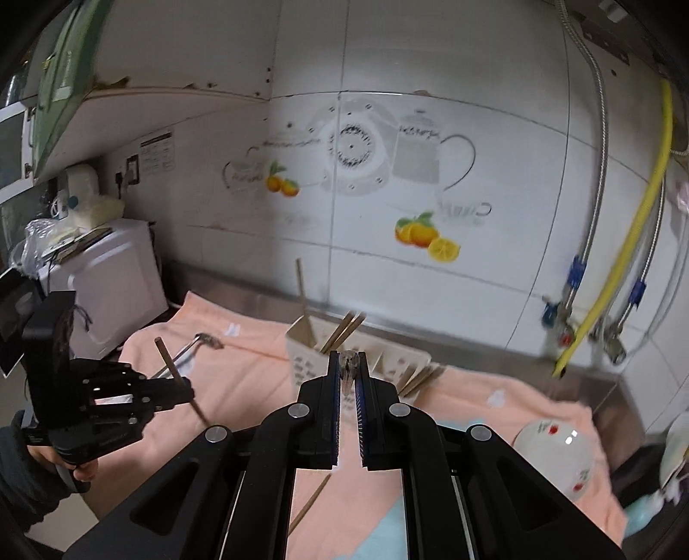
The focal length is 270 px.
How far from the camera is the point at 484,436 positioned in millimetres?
61

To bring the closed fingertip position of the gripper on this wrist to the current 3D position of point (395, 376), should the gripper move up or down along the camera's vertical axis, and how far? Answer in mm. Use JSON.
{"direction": "down", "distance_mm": 85}

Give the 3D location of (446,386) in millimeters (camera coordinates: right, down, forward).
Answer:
(181, 164, 421)

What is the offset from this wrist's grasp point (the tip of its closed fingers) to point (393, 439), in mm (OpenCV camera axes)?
(14, 7, -60)

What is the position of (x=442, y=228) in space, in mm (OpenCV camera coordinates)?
(139, -91, 348)

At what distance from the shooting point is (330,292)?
1.537 ft

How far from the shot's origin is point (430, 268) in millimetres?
382

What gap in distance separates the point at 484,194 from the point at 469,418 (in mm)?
366

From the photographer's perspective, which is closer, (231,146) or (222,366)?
(231,146)

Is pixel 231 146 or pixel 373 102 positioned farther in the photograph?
pixel 231 146

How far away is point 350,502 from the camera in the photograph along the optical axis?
0.893 feet

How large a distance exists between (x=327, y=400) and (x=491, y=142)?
0.356 m

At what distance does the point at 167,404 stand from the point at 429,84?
0.464 m

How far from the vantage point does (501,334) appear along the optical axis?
383 millimetres

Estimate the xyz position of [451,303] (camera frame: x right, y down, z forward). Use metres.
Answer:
(0.170, 0.016, 0.395)

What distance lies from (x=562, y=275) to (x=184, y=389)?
498mm

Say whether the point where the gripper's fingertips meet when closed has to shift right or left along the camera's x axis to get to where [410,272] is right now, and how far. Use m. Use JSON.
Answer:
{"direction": "right", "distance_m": 0.101}

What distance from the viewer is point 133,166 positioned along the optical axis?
1.688 ft

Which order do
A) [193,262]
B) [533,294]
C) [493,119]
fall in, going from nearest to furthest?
1. [493,119]
2. [533,294]
3. [193,262]

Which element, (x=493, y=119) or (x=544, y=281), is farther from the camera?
(x=544, y=281)

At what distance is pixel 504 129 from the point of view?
0.250 m

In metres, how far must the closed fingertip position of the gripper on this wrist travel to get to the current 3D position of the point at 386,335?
0.313

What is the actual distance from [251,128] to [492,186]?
1.285 feet

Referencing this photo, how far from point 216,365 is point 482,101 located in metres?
0.619

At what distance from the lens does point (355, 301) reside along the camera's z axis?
45.8cm

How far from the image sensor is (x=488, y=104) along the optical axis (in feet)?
0.791

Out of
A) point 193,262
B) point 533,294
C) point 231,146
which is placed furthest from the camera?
point 193,262
